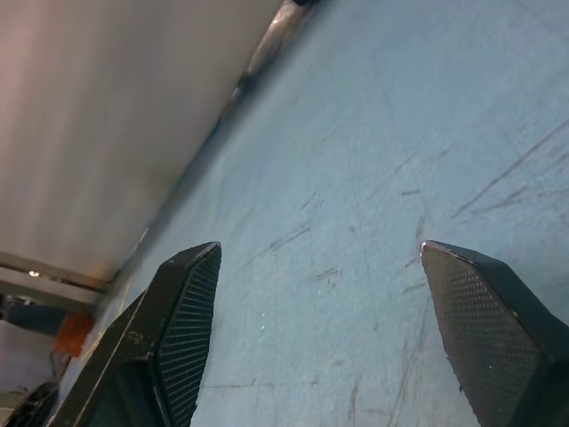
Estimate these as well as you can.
Judging by eye, the spot at [307, 213] is 22.7 centimetres from the camera.
The estimated distance from the spot at [492, 208] to the spot at [532, 219] is 1.4 centimetres.
Along the camera's viewing axis, the spot at [492, 208] is 12.2 centimetres out.
Looking through the camera, the spot at [497, 377] is about 6.9 centimetres away.
In this image, the depth of the spot at [532, 219] is roughly 10.9 centimetres.
